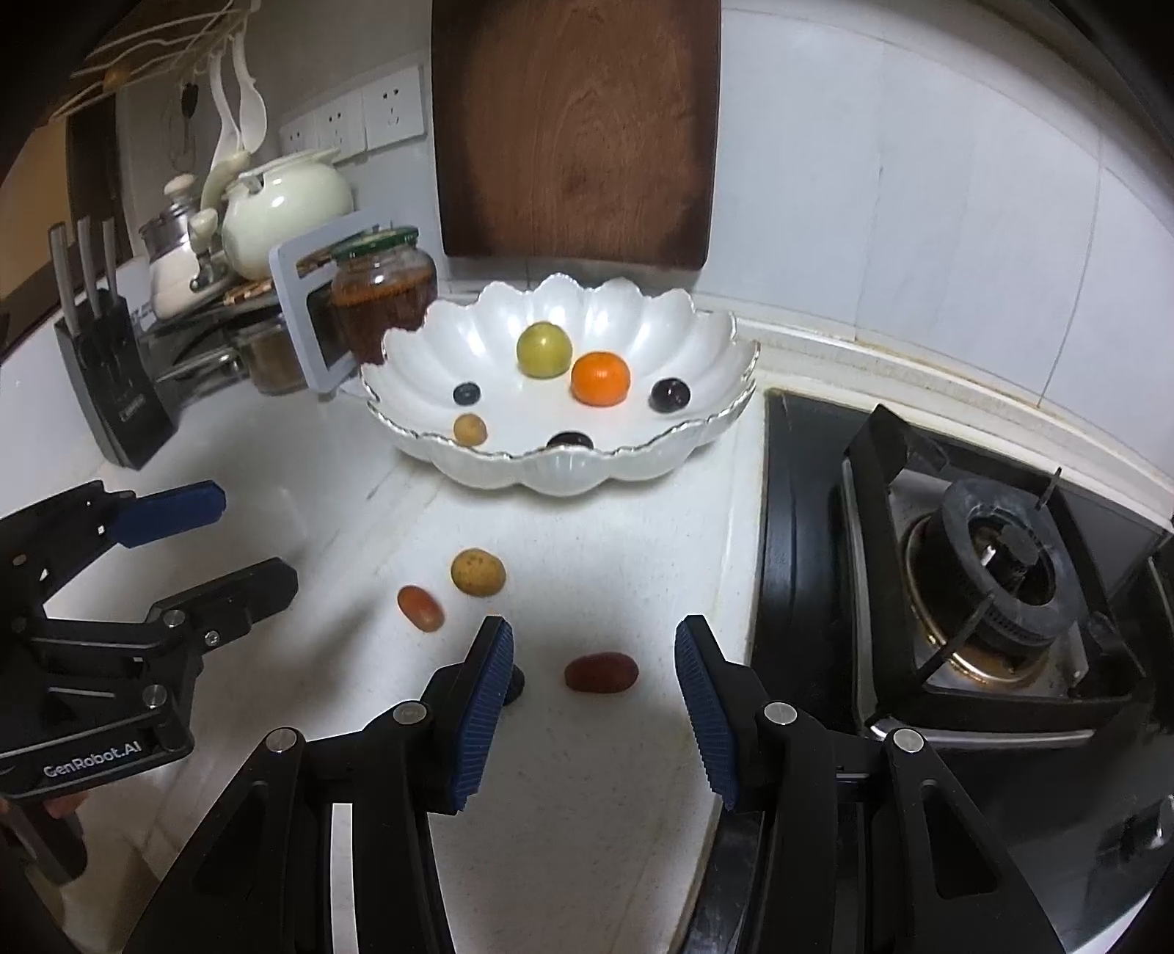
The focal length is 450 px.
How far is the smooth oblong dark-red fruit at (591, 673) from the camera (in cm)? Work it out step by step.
Actual size: about 3.3 cm
Endpoints: (563, 673), (638, 673)
Size in the image = 638 - 563 = 75 px
Distance = focal length * actual size / size in the image = 450 * 3.3 / 75 = 19.8 cm
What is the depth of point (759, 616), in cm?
21.5
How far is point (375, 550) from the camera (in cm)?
25.5
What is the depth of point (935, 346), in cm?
33.2
